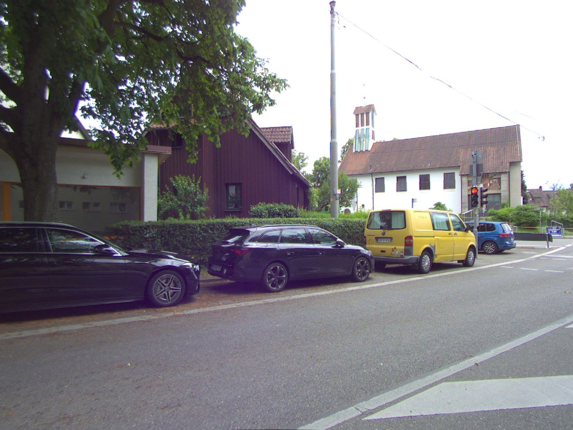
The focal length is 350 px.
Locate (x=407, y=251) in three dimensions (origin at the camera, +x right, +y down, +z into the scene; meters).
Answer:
(3.55, 1.04, 10.45)

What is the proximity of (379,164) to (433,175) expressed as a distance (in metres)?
8.02

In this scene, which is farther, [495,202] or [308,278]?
[495,202]

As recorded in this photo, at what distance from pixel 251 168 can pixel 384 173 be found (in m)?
40.7

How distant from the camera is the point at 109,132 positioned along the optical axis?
366 inches

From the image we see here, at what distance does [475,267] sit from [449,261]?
1750mm

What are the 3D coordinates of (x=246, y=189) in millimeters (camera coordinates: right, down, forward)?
(-2048, -1246, 17852)

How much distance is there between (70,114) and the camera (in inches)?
266

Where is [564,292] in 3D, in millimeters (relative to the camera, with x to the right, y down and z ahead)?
(5901, 1588, 7626)

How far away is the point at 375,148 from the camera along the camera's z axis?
5940 centimetres

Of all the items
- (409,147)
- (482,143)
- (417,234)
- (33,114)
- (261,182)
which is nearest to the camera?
(33,114)

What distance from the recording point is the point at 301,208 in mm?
21391

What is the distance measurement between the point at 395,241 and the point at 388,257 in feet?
1.69

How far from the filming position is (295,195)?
830 inches

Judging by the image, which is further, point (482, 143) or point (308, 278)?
point (482, 143)

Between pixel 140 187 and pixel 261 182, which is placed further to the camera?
pixel 261 182

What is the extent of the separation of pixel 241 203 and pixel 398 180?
135ft

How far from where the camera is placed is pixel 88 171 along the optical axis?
1275cm

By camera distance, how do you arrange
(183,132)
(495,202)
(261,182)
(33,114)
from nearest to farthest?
(33,114), (183,132), (261,182), (495,202)

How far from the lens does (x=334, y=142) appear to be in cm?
1461

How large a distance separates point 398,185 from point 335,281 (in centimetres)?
4769

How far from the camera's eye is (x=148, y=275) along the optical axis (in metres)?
6.06

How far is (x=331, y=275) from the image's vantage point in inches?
389
